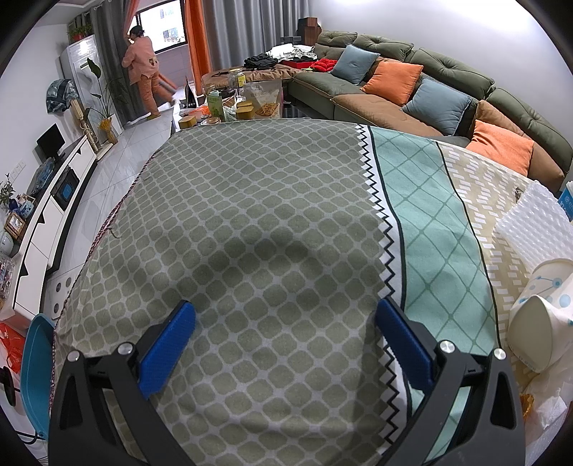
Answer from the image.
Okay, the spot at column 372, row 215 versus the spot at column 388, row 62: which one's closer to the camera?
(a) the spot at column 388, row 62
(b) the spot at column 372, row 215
b
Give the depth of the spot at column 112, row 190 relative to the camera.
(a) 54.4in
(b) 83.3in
a
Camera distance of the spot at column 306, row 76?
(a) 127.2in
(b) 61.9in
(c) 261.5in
b
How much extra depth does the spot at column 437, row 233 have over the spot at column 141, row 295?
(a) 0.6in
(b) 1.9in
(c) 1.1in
c
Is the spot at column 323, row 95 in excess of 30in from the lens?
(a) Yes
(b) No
a
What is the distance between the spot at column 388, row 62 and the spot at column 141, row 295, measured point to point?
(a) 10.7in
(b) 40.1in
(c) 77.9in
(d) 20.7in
c
